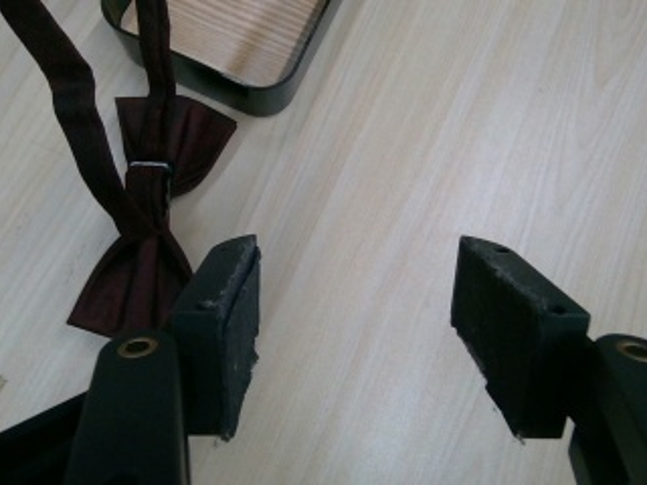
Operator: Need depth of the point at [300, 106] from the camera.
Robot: Approx. 23.7 cm.
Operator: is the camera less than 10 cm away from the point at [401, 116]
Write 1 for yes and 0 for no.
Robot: 0
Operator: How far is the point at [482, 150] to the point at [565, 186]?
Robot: Approx. 5.2 cm.
